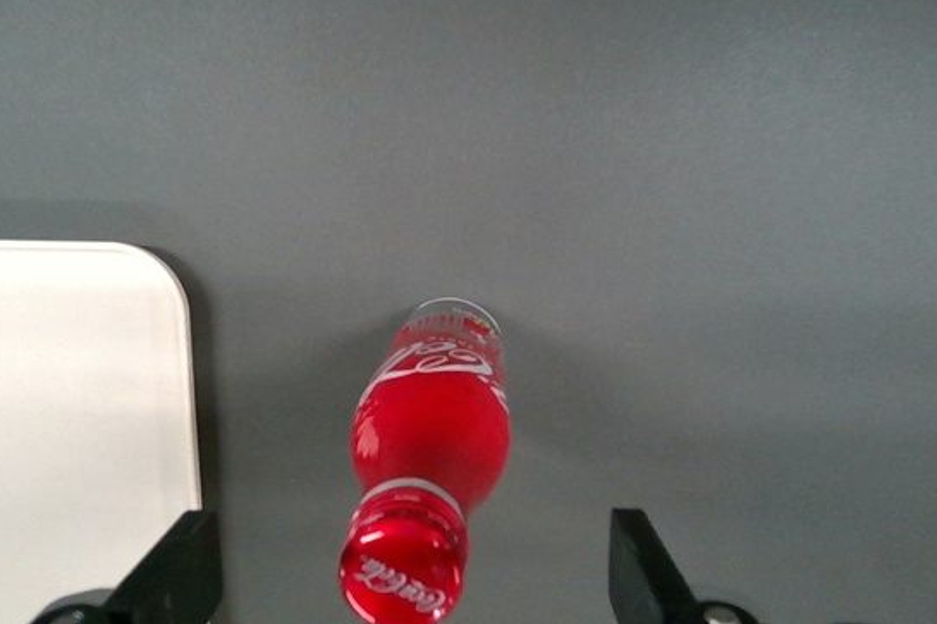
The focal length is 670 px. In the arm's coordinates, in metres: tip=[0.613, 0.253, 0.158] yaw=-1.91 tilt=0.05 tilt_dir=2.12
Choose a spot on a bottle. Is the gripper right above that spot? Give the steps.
Bottle: pixel (427, 451)
Spot straight below the gripper: (408, 522)
Offset right in the image ≈ 0.002 m
Offset up in the image ≈ 0.005 m
Image right, in the arm's axes = (cos(yaw), sin(yaw)) = (cos(-1.91), sin(-1.91)) = (-0.333, -0.943)
Image up, in the arm's axes = (-sin(yaw), cos(yaw)) = (0.943, -0.333)
Move = offset right * image right + offset up * image up = 0.002 * (-0.333, -0.943) + 0.005 * (0.943, -0.333) = (0.004, -0.004) m
Goal = tip + move = (0.613, 0.253) + (0.004, -0.004) = (0.617, 0.249) m
Length of the move = sqrt(0.004^2 + (-0.004)^2) = 0.006 m
Lined up (within 0.02 m)? 0.006 < 0.02, so yes
